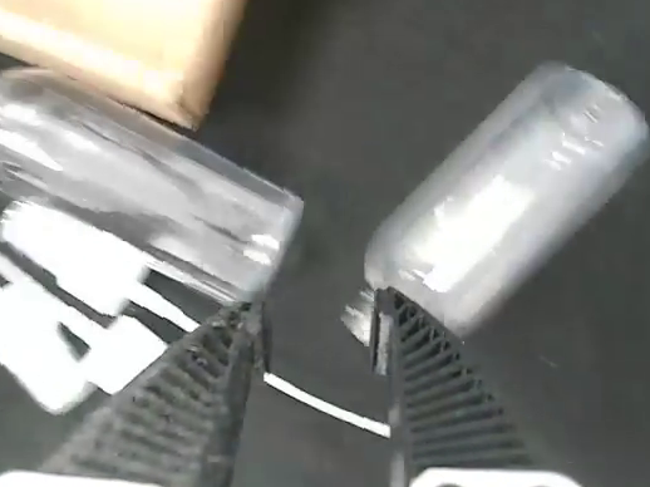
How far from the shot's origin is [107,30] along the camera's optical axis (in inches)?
7.64

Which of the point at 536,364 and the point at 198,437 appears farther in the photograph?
the point at 536,364

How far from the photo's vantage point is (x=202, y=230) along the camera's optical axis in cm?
16.8

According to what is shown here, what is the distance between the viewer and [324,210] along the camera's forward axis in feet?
0.678

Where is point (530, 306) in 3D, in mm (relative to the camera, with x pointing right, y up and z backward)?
(78, -24, -217)

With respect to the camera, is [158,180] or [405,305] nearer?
[405,305]

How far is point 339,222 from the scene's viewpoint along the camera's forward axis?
20.7cm

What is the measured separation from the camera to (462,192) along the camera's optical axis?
193mm

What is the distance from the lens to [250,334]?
0.118 metres

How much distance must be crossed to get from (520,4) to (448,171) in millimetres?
67

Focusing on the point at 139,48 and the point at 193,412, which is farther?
the point at 139,48

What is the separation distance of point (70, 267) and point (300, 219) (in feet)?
0.260

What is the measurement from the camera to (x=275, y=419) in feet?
0.685

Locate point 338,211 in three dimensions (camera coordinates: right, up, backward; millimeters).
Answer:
(5, 12, -207)

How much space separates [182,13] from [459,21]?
0.099 m

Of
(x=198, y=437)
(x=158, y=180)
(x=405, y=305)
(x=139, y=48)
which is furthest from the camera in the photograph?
(x=139, y=48)

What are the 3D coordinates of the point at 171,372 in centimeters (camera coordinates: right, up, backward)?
(-2.8, -2.3, -10.4)

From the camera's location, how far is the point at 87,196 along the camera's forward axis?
6.57 inches

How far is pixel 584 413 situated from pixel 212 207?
0.532ft

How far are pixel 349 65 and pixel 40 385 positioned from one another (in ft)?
0.515

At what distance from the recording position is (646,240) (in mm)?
220

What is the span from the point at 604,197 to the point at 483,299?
0.232 feet

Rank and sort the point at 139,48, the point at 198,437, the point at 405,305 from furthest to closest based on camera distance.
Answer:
the point at 139,48 > the point at 405,305 > the point at 198,437
